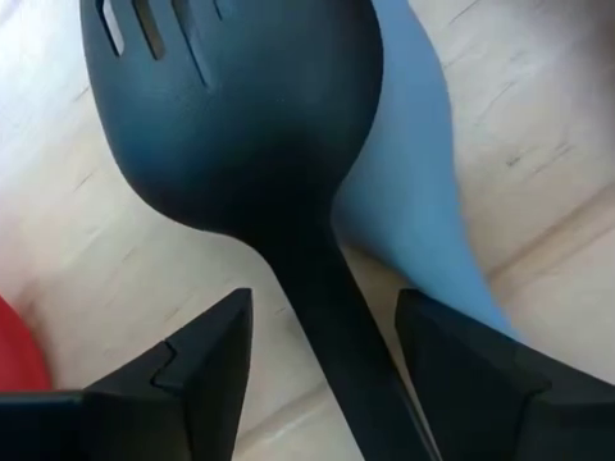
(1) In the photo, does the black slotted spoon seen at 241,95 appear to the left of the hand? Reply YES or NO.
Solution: YES
